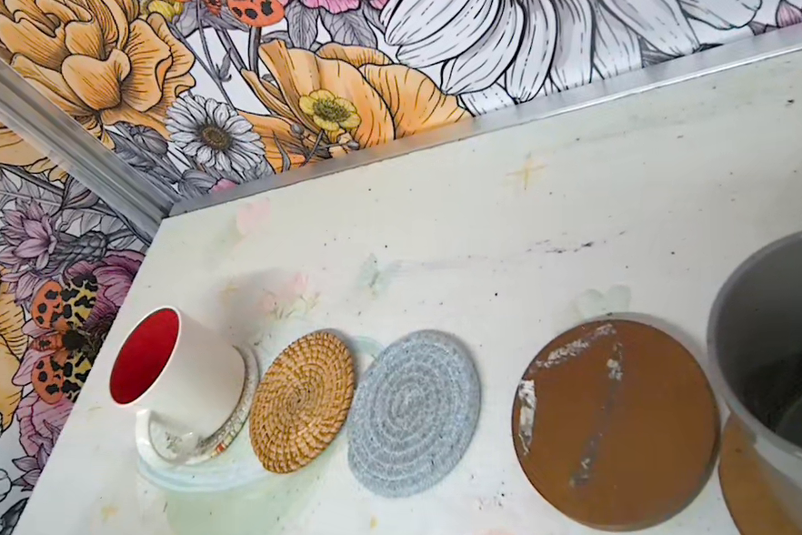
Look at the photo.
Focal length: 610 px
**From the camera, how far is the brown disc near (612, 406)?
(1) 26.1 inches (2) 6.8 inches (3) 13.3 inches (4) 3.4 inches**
(3) 13.3 inches

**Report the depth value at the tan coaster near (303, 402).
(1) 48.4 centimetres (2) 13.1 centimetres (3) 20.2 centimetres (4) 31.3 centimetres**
(1) 48.4 centimetres

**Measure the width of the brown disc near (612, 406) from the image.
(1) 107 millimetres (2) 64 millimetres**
(1) 107 millimetres

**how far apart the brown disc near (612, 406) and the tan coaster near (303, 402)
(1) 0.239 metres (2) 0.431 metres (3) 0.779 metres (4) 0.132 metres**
(1) 0.239 metres

